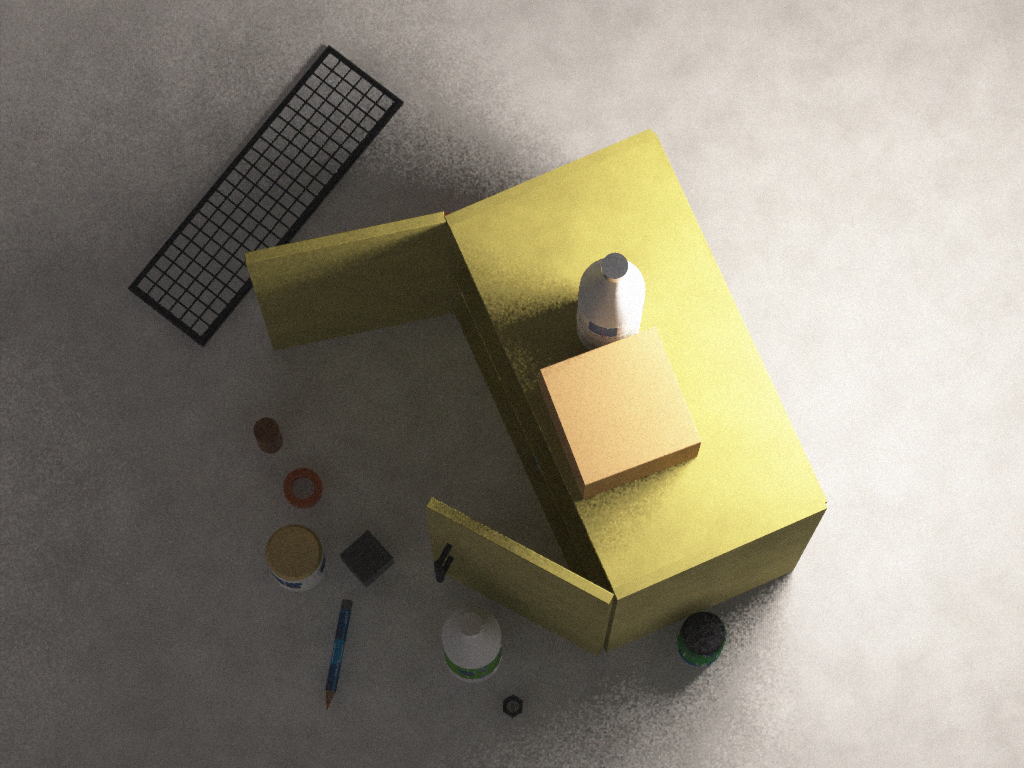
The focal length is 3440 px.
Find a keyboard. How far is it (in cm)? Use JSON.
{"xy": [265, 194], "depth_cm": 465.8}
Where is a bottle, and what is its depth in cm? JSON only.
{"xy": [609, 301], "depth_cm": 390.0}
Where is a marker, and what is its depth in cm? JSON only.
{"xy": [338, 650], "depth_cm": 453.2}
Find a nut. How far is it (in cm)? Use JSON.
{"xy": [512, 699], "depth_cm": 452.1}
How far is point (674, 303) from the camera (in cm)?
412.6
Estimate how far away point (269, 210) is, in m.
4.653
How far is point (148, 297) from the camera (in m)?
4.629
